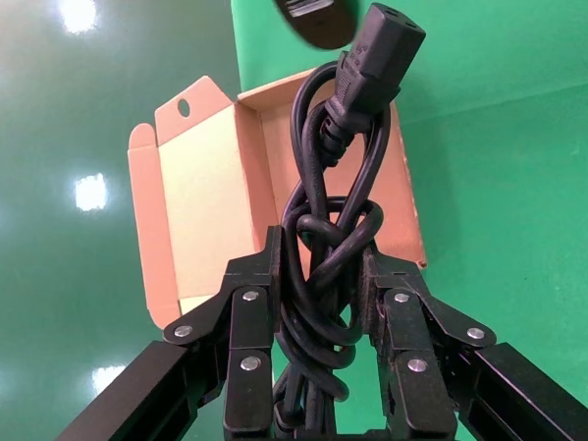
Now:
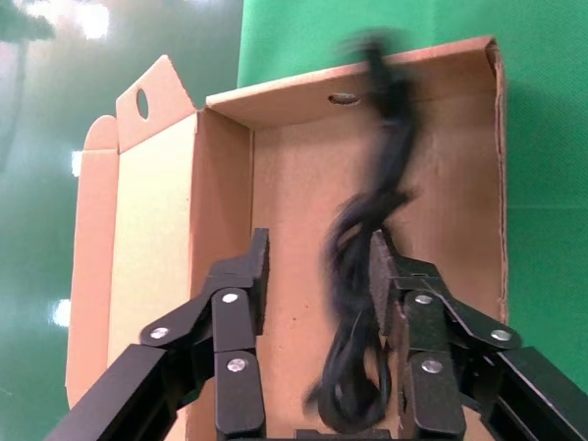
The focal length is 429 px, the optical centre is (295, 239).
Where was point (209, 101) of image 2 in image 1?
[240, 96]
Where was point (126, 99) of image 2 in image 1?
[166, 108]
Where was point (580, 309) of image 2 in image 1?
[442, 164]
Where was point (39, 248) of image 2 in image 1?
[93, 229]
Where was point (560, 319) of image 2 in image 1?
[434, 170]
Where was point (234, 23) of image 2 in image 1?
[232, 53]
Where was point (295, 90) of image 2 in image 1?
[291, 84]
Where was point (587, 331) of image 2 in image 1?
[446, 172]
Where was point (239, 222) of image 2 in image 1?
[263, 165]
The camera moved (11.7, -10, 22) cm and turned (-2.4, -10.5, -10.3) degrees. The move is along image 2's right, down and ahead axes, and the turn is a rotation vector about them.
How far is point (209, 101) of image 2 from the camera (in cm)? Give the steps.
Match in image 1: (240, 96)
Lens distortion: small
With the camera's turn undone = (240, 96) rotated by (2.4, 10.5, 10.3) degrees = (347, 75)
Disparity in x = 347 - 209 = 138 px
Pixels from centre = 347 - 295 = 52 px
Depth = (focal length × move right - pixels from centre × move ahead) / disparity = (429 × 11.7 - 52 × 22) / 138 = (5019.3 - 1144) / 138 = 3875.3 / 138 = 28.1 cm
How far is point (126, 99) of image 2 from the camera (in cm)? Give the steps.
Match in image 1: (166, 108)
Lens distortion: small
With the camera's turn undone = (166, 108) rotated by (2.4, 10.5, 10.3) degrees = (273, 79)
Disparity in x = 273 - 126 = 147 px
Pixels from centre = 273 - 295 = -22 px
Depth = (focal length × move right - pixels from centre × move ahead) / disparity = (429 × 11.7 - (-22) × 22) / 147 = (5019.3 - (-484)) / 147 = 5503.3 / 147 = 37.4 cm
